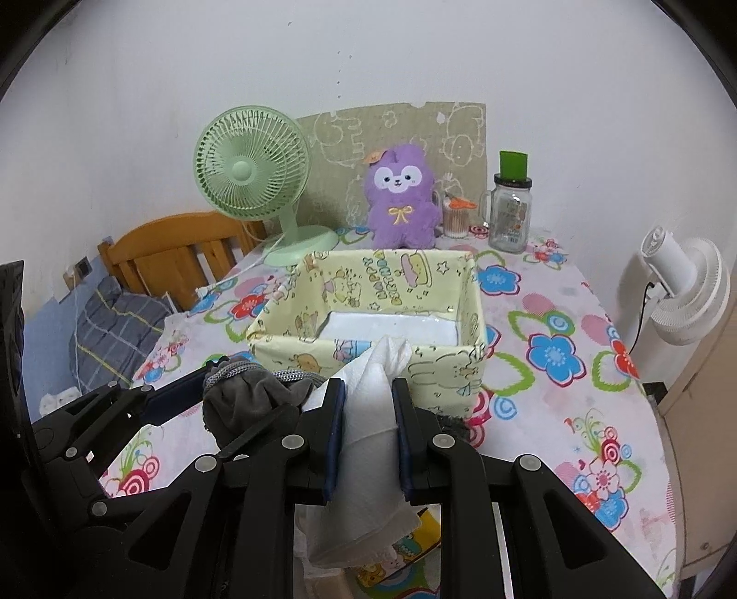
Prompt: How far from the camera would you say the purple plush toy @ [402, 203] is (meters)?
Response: ~0.484 m

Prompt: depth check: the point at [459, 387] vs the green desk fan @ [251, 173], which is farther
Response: the green desk fan @ [251, 173]

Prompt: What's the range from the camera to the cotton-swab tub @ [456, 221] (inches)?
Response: ~20.7 in

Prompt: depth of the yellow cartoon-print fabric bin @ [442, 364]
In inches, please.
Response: ~7.6 in

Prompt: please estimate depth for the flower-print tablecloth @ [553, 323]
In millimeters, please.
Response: ~319 mm

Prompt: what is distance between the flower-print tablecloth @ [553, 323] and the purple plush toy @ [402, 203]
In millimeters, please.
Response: ~327 mm

